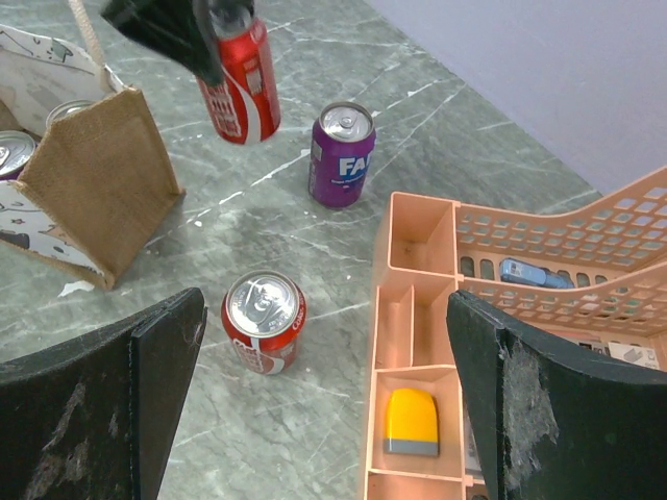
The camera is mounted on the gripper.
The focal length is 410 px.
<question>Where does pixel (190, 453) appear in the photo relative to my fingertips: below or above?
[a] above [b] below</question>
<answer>b</answer>
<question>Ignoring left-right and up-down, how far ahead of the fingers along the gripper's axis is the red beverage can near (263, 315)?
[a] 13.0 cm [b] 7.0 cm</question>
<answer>b</answer>
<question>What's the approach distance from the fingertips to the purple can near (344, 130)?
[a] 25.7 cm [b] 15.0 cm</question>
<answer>a</answer>
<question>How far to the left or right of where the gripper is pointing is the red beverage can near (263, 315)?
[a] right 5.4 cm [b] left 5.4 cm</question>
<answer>b</answer>
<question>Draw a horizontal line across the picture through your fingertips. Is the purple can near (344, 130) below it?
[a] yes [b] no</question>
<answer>b</answer>
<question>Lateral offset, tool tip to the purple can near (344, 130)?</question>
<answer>Right 0.5 cm.</answer>
